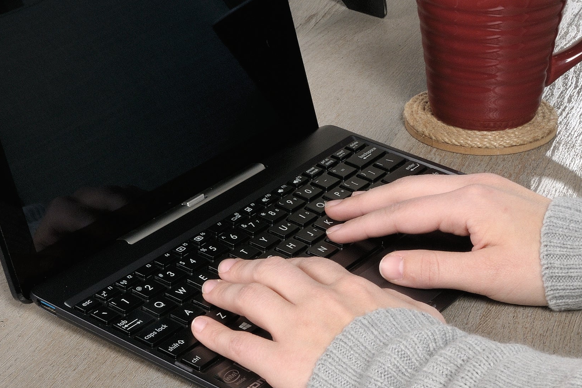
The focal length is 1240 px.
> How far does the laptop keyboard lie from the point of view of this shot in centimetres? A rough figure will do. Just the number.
70
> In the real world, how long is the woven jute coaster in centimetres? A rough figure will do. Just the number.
9
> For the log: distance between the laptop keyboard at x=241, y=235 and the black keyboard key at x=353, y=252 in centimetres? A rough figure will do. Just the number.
6
